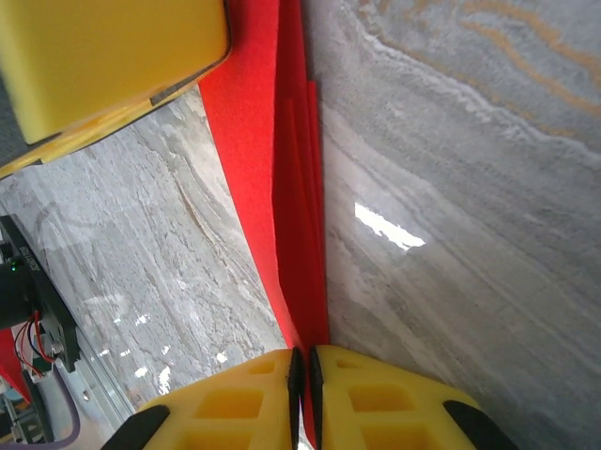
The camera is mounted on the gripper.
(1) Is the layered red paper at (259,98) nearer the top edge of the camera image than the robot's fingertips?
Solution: yes
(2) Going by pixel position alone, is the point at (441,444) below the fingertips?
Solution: yes
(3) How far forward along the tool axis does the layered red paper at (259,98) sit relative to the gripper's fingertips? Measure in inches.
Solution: 0.6
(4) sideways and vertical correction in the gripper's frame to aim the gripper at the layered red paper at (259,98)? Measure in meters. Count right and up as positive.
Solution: (-0.010, 0.063)
